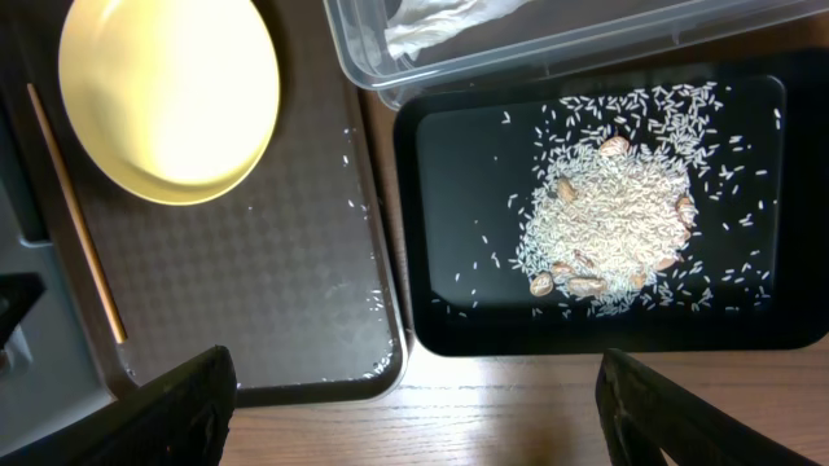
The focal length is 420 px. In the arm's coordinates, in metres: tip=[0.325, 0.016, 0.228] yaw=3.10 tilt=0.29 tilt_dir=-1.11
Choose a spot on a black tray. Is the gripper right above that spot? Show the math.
Black tray: pixel (456, 189)
Where the gripper would land: (455, 223)
Offset right in the picture ≈ 0.000 m
Offset up in the picture ≈ 0.026 m
Picture right, in the arm's axes = (cos(yaw), sin(yaw)) = (cos(3.10), sin(3.10)) = (-0.999, 0.042)
Picture up, in the arm's axes = (-sin(yaw), cos(yaw)) = (-0.042, -0.999)
Move = offset right × picture right + offset up × picture up = 0.000 × (-0.999, 0.042) + 0.026 × (-0.042, -0.999) = (-0.001, -0.026) m
Goal = tip + move = (0.325, 0.016) + (-0.001, -0.026) = (0.324, -0.010) m
Length of the move = √((-0.001)² + (-0.026)²) = 0.026 m
Lined up (within 0.02 m)? 0.026 ≥ 0.02, so no
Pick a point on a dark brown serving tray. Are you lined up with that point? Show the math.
Dark brown serving tray: pixel (251, 272)
Where the gripper would land: (455, 223)
Offset right in the picture ≈ -0.174 m
Offset up in the picture ≈ -0.048 m
Picture right, in the arm's axes = (cos(yaw), sin(yaw)) = (cos(3.10), sin(3.10)) = (-0.999, 0.042)
Picture up, in the arm's axes = (-sin(yaw), cos(yaw)) = (-0.042, -0.999)
Move = offset right × picture right + offset up × picture up = -0.174 × (-0.999, 0.042) + (-0.048) × (-0.042, -0.999) = (0.176, 0.041) m
Goal = tip + move = (0.325, 0.016) + (0.176, 0.041) = (0.501, 0.057) m
Length of the move = √(0.176² + 0.041²) = 0.181 m
Lined up (within 0.02 m)? 0.181 ≥ 0.02, so no
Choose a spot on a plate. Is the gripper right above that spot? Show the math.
Plate: pixel (169, 69)
Where the gripper would land: (455, 223)
Offset right in the picture ≈ -0.231 m
Offset up in the picture ≈ 0.119 m
Picture right, in the arm's axes = (cos(yaw), sin(yaw)) = (cos(3.10), sin(3.10)) = (-0.999, 0.042)
Picture up, in the arm's axes = (-sin(yaw), cos(yaw)) = (-0.042, -0.999)
Move = offset right × picture right + offset up × picture up = -0.231 × (-0.999, 0.042) + 0.119 × (-0.042, -0.999) = (0.226, -0.129) m
Goal = tip + move = (0.325, 0.016) + (0.226, -0.129) = (0.551, -0.113) m
Length of the move = √(0.226² + (-0.129)²) = 0.260 m
Lined up (within 0.02 m)? 0.260 ≥ 0.02, so no
